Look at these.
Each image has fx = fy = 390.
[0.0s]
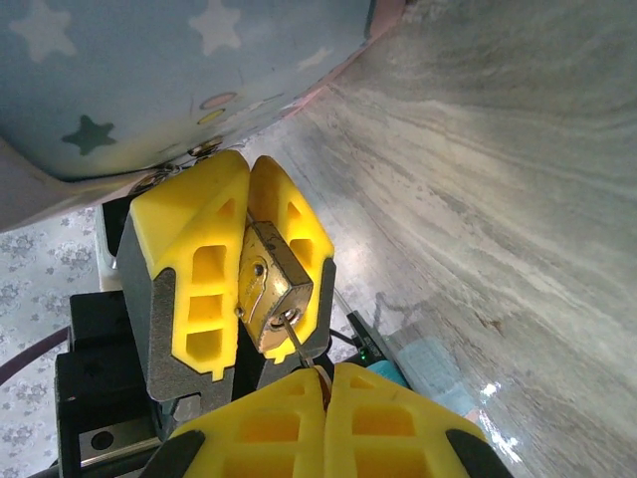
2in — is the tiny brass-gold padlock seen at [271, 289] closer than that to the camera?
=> no
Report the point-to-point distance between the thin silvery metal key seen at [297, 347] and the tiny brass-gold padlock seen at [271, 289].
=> 0.9in
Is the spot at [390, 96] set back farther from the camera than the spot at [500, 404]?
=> no
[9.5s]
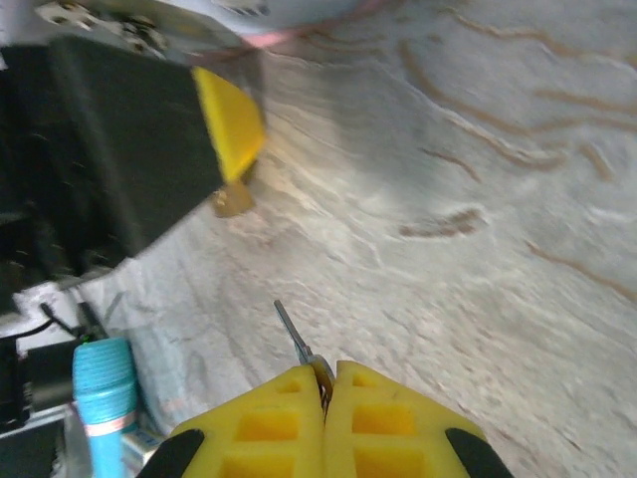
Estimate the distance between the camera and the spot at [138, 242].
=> 4.3in
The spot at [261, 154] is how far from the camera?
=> 6.2in
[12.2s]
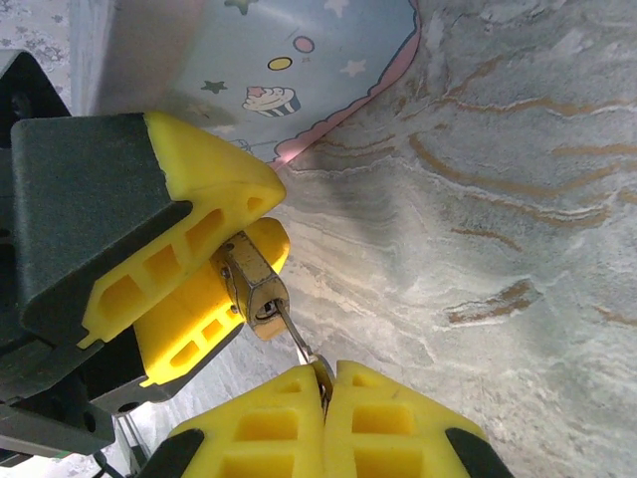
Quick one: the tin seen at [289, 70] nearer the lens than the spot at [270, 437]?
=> no
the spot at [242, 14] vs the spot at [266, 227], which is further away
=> the spot at [266, 227]
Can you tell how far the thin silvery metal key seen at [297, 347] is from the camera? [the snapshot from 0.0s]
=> 4.5in
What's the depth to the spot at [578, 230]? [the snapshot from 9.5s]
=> 3.0in
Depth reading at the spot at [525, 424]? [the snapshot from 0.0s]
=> 4.1in
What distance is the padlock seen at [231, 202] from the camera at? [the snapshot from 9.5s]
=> 6.8in
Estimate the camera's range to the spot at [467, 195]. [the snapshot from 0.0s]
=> 2.9in
